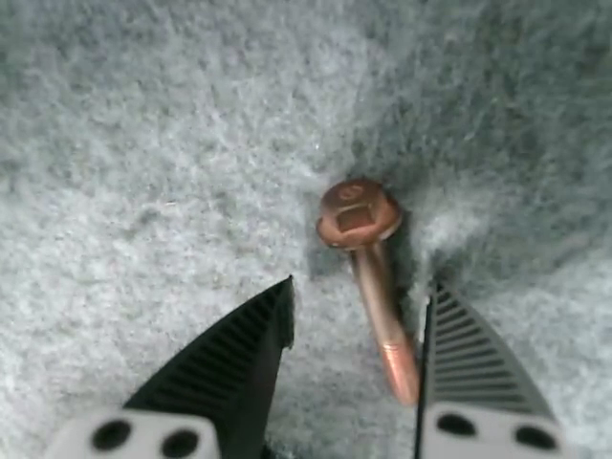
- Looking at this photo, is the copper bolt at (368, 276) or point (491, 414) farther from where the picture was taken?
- The copper bolt at (368, 276) is further away.
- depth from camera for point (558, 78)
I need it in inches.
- It's roughly 3.7 inches from the lens.
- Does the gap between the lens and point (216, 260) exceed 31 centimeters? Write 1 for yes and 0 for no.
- 0
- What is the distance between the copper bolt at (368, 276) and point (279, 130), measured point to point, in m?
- Somewhere around 0.046 meters.
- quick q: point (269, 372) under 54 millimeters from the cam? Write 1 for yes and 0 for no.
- 0
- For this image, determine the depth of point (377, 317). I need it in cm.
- It's about 12.6 centimeters away.
